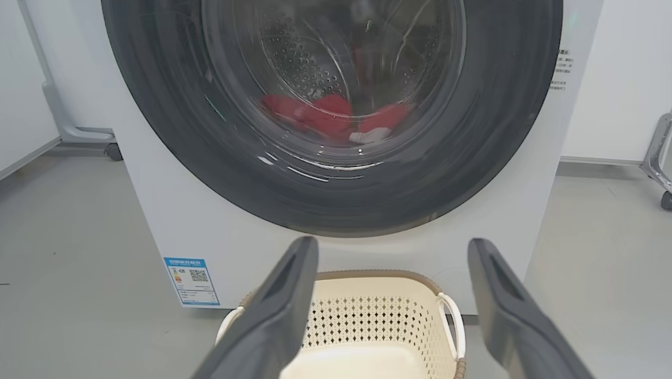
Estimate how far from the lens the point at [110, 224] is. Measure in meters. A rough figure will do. 0.99
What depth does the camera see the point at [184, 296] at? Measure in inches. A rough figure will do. 27
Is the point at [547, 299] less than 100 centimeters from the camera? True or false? true
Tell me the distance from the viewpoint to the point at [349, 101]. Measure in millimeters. 547
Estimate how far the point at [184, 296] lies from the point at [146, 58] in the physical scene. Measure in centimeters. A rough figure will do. 40
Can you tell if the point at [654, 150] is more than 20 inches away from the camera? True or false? true
